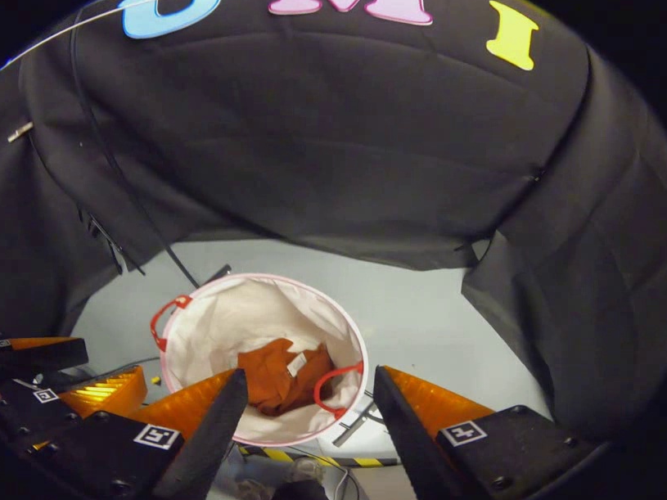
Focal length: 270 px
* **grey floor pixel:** <421, 301>
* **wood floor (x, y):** Not in this picture.
